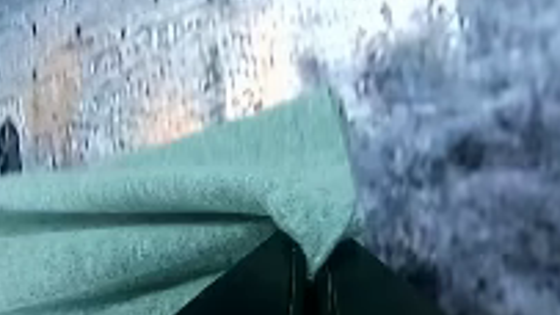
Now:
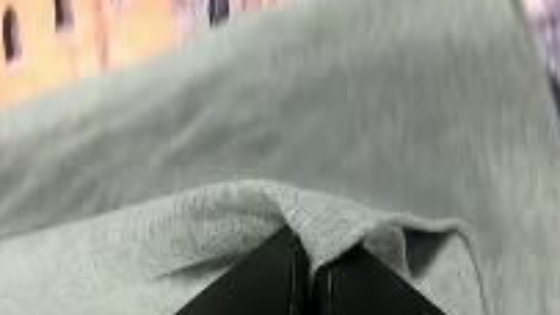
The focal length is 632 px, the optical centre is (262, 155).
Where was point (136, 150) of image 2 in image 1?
out of view
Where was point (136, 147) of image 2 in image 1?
out of view
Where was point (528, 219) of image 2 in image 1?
out of view
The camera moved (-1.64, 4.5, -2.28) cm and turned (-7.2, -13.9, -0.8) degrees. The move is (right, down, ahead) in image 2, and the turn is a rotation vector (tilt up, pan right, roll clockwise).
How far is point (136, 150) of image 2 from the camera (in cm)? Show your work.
In image 1: out of view, so can't triangulate
Depth by eye: about 30.9 cm
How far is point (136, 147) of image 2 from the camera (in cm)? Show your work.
In image 1: out of view, so can't triangulate
Depth by eye: about 30.9 cm
